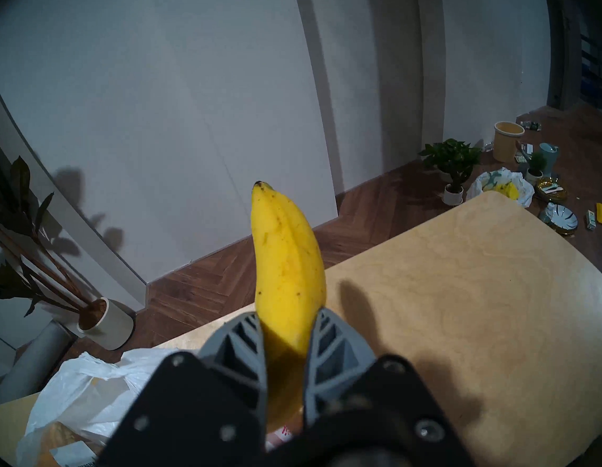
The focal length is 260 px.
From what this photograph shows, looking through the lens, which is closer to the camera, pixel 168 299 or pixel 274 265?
pixel 274 265

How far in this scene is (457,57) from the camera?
127.1 centimetres

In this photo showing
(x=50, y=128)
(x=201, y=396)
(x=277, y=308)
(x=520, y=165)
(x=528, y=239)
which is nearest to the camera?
(x=201, y=396)

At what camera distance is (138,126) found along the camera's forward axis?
106.4 cm

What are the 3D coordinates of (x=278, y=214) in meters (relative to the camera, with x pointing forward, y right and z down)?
(0.125, -0.011, -0.009)

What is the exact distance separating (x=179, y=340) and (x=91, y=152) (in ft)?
3.862

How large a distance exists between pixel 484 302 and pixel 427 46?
1.614 meters

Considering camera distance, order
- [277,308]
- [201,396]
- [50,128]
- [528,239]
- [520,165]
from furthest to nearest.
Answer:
[520,165] → [50,128] → [528,239] → [277,308] → [201,396]

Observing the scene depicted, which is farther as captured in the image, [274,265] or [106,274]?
[106,274]

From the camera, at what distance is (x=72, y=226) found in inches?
40.89

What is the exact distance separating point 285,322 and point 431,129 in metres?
1.872

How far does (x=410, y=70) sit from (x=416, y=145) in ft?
1.688

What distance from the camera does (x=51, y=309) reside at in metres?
1.140

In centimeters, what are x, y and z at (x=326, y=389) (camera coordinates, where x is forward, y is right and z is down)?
(6.8, 0.8, 4.3)

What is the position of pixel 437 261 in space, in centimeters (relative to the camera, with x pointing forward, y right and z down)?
(33.5, 18.2, 3.6)

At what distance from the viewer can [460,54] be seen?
126.9cm

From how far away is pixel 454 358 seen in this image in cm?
24.7

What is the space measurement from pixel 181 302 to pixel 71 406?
1269 millimetres

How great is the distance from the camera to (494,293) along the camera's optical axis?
11.17 inches

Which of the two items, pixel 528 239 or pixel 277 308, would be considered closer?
pixel 277 308

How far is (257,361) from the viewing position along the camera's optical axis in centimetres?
8.1

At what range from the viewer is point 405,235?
37.7cm

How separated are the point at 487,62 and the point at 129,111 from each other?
2.023 meters
